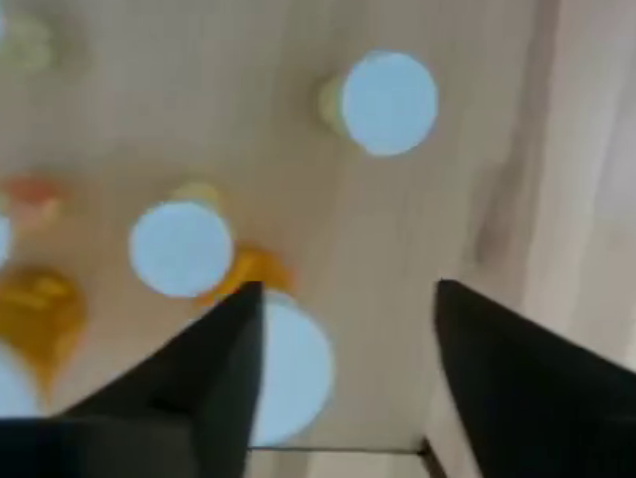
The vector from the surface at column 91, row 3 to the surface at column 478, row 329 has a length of 0.163 metres.
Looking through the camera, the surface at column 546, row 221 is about 0.266 metres away.
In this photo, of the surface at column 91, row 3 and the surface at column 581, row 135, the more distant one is the surface at column 581, row 135.
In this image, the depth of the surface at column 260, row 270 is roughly 0.194 metres.
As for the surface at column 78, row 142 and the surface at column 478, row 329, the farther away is the surface at column 78, row 142.
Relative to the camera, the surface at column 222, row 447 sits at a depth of 0.071 metres.
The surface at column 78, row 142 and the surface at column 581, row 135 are 0.231 metres apart.
